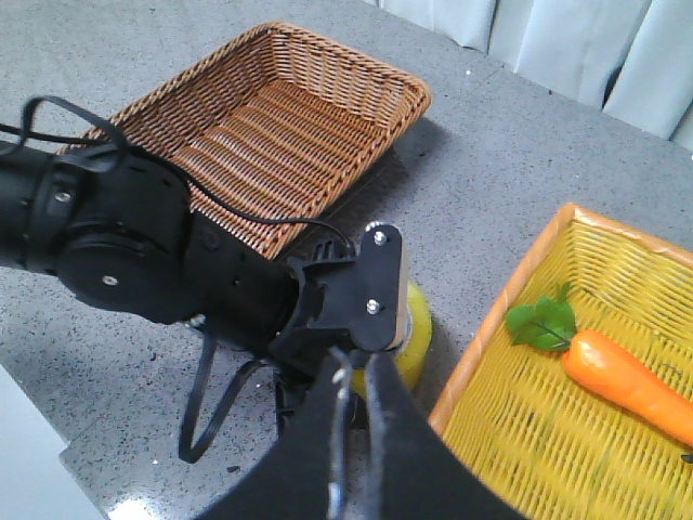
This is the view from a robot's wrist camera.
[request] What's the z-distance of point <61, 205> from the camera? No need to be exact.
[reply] 227 mm
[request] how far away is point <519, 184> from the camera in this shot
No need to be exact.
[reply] 553 mm
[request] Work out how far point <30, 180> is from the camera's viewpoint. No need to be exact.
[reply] 227 mm
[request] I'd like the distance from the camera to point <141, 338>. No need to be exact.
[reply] 454 mm
